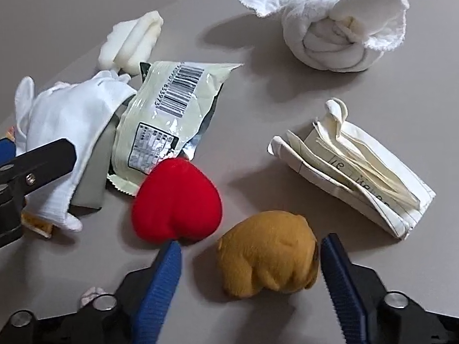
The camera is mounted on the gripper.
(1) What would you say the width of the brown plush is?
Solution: Approx. 4.2 cm.
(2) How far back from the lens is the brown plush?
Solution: Approx. 11.3 cm.
